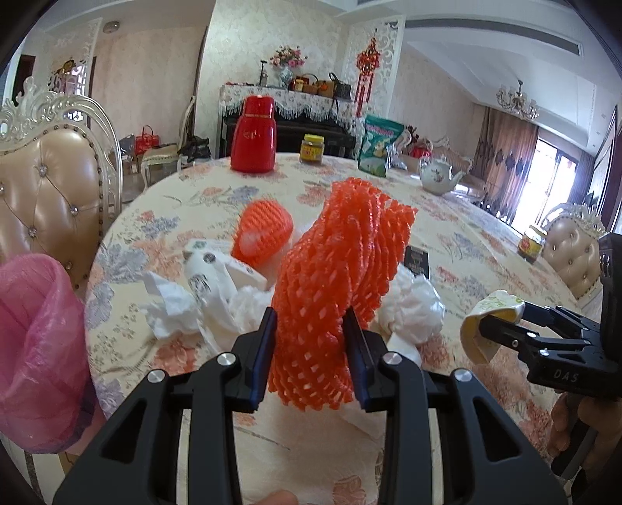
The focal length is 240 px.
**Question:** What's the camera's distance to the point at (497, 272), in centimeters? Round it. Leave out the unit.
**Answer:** 41

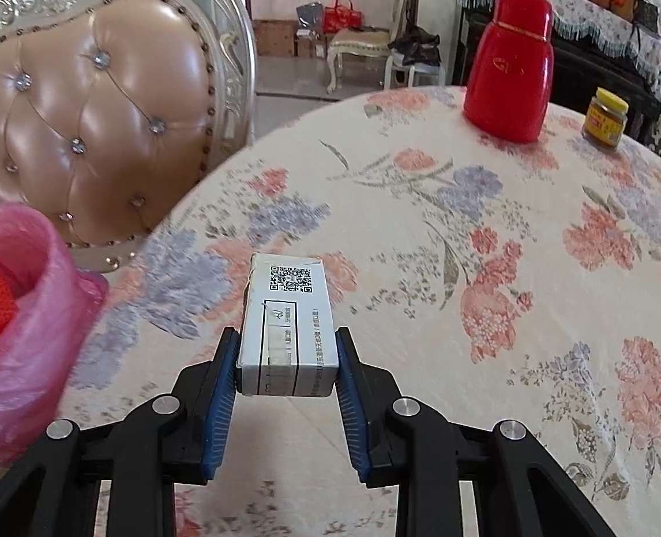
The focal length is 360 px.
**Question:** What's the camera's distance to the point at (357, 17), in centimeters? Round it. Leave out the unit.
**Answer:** 294

